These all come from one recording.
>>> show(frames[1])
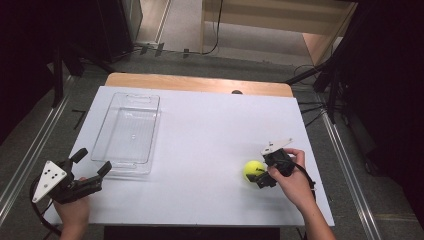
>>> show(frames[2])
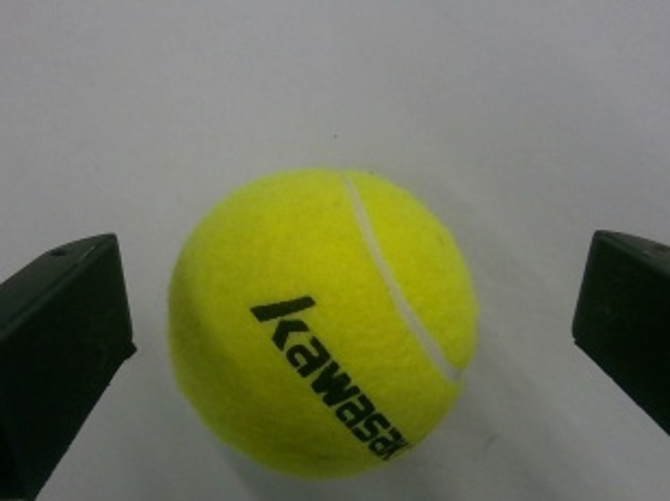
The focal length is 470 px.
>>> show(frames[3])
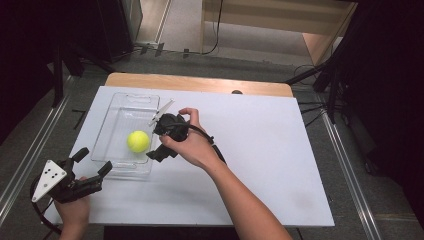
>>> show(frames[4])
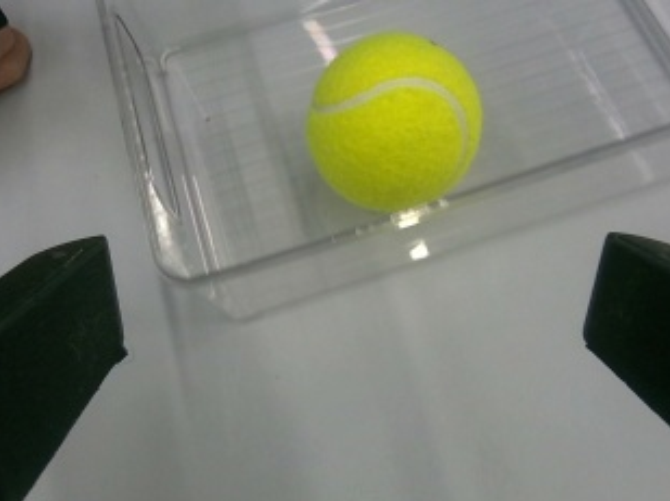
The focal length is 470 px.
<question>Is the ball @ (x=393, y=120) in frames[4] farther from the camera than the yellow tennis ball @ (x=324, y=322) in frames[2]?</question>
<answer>Yes</answer>
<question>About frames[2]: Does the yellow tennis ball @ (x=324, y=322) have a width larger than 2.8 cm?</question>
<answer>Yes</answer>
